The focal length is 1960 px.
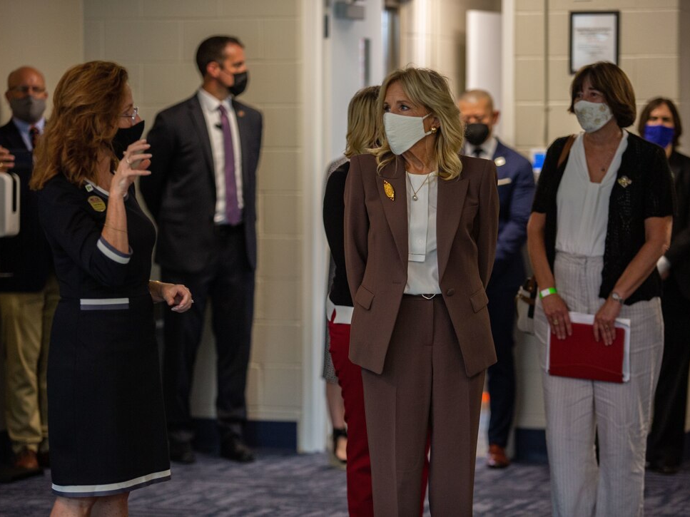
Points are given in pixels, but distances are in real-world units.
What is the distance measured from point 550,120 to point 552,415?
2.89m

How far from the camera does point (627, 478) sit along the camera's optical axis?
623 centimetres

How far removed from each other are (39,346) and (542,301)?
3.20 m

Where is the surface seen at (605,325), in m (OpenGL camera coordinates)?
(0.82, -0.21, -6.16)

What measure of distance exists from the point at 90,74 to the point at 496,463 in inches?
169

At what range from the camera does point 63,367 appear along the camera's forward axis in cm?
498

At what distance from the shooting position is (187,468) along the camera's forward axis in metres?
8.85

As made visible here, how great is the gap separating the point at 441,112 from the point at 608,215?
125cm

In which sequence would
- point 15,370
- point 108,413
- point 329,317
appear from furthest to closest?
point 15,370, point 329,317, point 108,413

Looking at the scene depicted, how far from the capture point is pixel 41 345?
8938 mm

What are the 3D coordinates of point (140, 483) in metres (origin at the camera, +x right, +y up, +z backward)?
(-0.53, -0.59, -5.13)

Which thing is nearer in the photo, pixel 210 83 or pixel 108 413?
pixel 108 413

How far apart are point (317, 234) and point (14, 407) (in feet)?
5.60

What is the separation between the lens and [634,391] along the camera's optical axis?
20.3ft

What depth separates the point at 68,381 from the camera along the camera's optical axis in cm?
498

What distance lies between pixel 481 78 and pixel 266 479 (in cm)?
486

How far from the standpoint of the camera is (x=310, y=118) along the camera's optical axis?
936 centimetres

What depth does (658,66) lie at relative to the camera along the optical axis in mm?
8856

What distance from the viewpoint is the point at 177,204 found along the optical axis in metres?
8.91

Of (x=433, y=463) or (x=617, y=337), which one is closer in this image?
(x=433, y=463)

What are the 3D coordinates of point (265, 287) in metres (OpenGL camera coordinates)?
(-0.39, -0.14, -9.55)

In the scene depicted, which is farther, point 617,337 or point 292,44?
point 292,44

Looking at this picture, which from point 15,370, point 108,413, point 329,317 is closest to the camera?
point 108,413
